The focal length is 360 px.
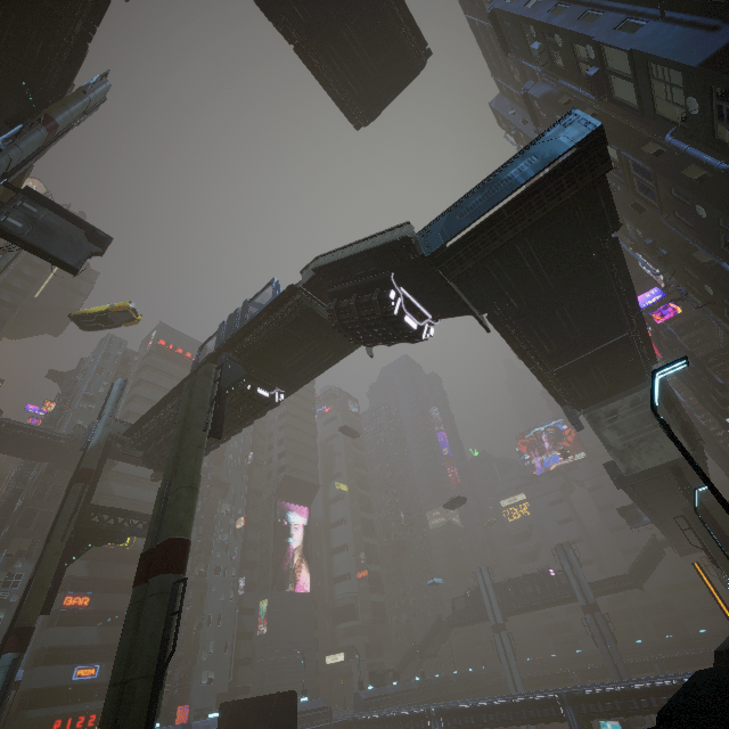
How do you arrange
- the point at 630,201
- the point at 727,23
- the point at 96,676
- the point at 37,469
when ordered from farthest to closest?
the point at 37,469
the point at 96,676
the point at 630,201
the point at 727,23

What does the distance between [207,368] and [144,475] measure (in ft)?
137

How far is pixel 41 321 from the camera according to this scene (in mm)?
59219

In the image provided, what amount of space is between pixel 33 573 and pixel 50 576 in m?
1.26

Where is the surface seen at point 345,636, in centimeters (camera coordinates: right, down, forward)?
(-401, 5795, 7775)

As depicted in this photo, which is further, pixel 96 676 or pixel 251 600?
pixel 251 600

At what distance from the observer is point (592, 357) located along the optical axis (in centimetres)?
1941

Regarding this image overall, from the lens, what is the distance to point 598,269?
14.9 m

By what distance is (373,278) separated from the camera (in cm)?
1541

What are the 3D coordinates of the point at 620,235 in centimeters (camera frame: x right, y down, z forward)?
(2486, -1257, 3544)

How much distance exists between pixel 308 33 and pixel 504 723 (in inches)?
2172

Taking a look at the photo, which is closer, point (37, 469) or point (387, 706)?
point (37, 469)

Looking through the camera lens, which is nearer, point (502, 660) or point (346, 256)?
point (346, 256)

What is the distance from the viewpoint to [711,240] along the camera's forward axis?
1675cm

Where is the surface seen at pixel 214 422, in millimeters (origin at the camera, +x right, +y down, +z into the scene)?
(-6858, 2633, 16688)

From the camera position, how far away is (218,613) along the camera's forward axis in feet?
165

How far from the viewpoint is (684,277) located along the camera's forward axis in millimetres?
21797

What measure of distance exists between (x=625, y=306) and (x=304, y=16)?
860 inches

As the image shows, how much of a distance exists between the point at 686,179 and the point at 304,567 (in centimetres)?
7107

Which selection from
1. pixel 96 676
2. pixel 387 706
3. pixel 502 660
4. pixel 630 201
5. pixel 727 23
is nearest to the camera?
pixel 727 23

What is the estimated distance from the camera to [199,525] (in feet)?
172

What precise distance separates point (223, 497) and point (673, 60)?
68413mm

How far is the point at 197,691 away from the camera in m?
44.2
